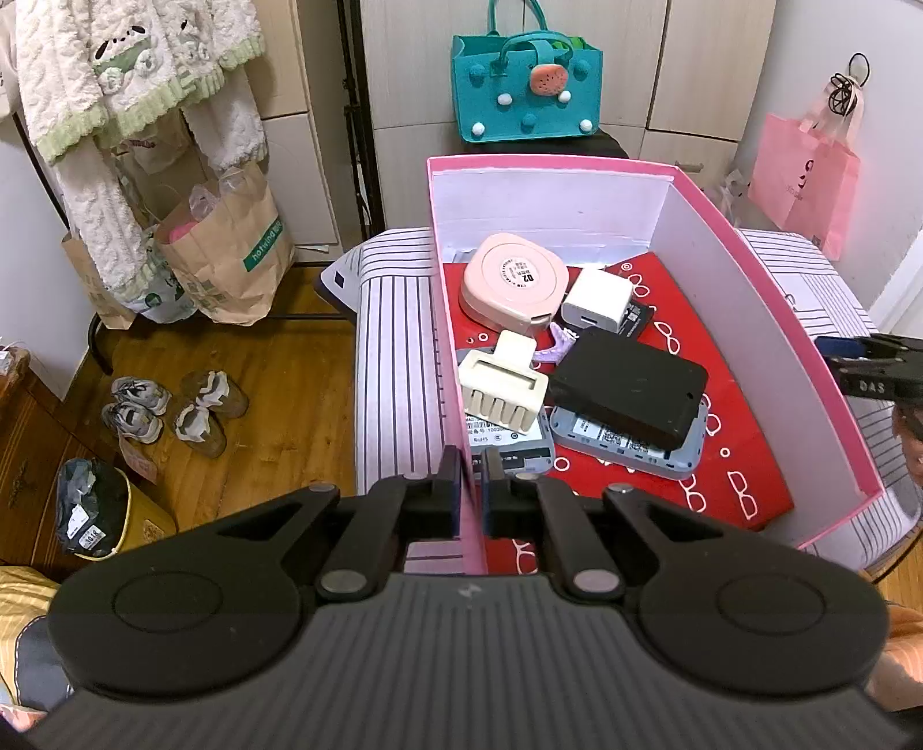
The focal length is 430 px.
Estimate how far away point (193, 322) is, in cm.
122.3
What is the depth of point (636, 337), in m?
0.299
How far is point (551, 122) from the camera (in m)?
0.782
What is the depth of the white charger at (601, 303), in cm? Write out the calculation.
Physical size: about 4.2 cm
Edges: (570, 291), (624, 312)
Size in pixels = sqrt((624 - 570)^2 + (312 - 291)^2) = 58 px
Distance = focal length * physical size / size in pixels = 430 * 4.2 / 58 = 31.1 cm
